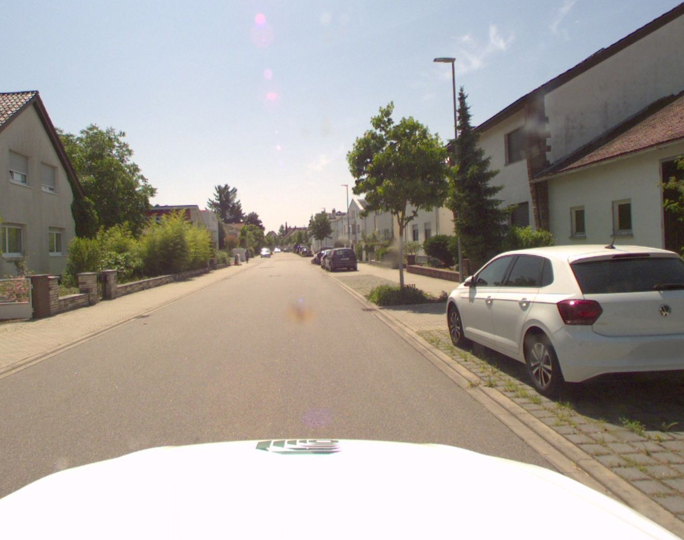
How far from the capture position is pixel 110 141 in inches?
1324

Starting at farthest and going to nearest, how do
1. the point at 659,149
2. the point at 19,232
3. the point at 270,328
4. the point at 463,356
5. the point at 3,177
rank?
the point at 19,232
the point at 3,177
the point at 659,149
the point at 270,328
the point at 463,356

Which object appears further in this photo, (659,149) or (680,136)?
(659,149)

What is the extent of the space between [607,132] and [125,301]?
1747 cm

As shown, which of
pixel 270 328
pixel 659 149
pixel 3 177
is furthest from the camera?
pixel 3 177

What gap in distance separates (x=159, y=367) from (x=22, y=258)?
634 inches

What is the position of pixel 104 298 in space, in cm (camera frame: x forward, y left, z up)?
(1659, 812, -98)

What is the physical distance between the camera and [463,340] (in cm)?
770

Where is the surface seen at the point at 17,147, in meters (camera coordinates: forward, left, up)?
(18.61, 12.85, 4.77)

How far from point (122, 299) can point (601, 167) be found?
50.5ft

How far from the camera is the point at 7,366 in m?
6.86

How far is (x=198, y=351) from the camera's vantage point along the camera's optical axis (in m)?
7.49

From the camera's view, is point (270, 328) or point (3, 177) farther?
point (3, 177)

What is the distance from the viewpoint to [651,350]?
474 centimetres

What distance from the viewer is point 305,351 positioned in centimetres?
742

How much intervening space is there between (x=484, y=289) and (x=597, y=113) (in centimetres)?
1510

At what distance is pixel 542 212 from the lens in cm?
1866

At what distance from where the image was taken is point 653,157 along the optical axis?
1352 cm

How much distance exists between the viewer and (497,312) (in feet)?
20.4

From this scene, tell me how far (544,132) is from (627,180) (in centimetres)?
475

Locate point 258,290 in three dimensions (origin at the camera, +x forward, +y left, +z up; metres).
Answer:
(18.35, 3.13, -0.74)

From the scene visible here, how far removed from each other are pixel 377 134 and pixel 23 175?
15.0 m
